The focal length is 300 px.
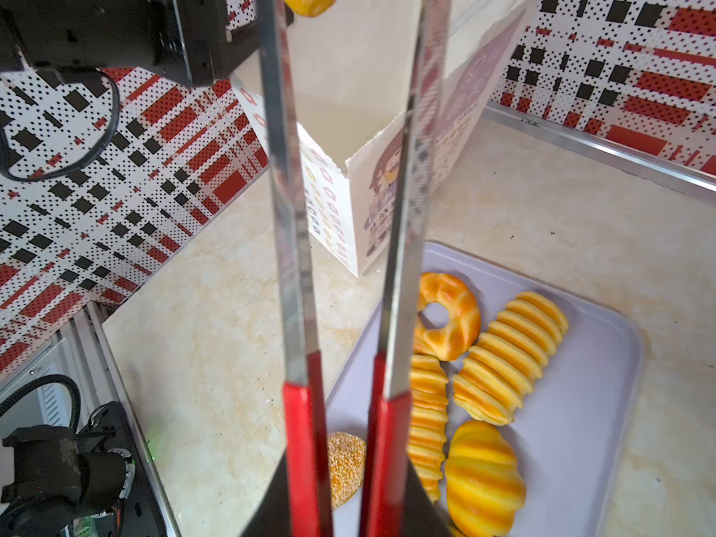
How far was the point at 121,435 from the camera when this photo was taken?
408 millimetres

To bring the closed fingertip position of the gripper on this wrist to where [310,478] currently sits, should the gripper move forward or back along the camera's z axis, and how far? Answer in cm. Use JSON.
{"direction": "back", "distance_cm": 3.9}

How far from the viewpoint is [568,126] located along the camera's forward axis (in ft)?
1.646

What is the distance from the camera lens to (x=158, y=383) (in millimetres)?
444

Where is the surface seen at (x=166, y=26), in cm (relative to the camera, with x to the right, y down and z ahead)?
(-9.4, -11.1, 14.1)

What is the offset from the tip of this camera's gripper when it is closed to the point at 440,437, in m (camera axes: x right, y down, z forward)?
(0.088, 0.111, 0.216)

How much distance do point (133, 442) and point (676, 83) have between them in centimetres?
82.6

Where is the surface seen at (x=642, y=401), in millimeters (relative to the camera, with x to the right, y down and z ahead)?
(281, 123, 315)

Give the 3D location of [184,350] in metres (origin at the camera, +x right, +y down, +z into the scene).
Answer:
(-0.271, 0.120, 0.458)

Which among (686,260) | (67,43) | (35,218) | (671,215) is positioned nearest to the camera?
(67,43)

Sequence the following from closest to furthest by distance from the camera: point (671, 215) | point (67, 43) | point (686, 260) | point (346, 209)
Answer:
point (67, 43)
point (346, 209)
point (686, 260)
point (671, 215)

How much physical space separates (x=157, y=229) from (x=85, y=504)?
40.9 centimetres

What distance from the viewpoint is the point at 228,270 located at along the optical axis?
19.87 inches

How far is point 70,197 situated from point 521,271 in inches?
26.33

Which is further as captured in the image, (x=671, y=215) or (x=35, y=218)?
(x=35, y=218)

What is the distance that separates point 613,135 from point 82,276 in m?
0.905

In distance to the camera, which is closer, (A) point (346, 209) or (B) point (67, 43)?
(B) point (67, 43)

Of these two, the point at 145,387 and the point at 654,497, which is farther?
the point at 145,387

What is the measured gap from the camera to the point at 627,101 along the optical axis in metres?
0.429

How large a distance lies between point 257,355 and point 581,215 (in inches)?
18.69

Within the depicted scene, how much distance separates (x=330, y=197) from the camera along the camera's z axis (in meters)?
0.262

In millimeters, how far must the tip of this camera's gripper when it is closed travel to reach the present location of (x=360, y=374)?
299

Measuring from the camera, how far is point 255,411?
1.295ft

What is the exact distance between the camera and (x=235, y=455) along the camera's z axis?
0.377 metres

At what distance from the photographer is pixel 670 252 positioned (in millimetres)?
368

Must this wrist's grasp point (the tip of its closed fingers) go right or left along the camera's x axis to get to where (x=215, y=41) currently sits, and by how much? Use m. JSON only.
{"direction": "left", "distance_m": 0.071}

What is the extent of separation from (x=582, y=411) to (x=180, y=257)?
623 millimetres
